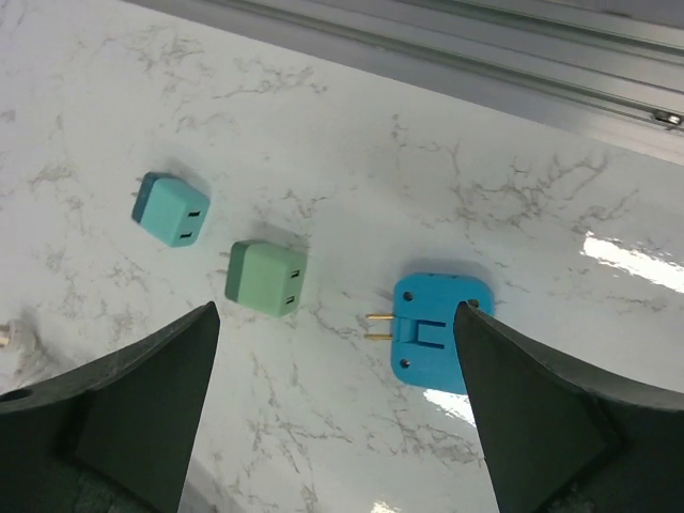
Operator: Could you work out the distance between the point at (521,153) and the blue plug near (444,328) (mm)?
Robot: They're about 103 mm apart.
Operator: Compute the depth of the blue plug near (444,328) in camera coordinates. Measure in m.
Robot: Approximately 0.232 m.
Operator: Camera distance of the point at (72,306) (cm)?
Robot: Depth: 39.1 cm.
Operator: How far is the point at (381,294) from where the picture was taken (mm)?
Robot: It's about 262 mm away.
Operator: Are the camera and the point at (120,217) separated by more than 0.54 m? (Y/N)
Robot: N
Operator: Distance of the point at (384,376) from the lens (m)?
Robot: 0.267 m from the camera.
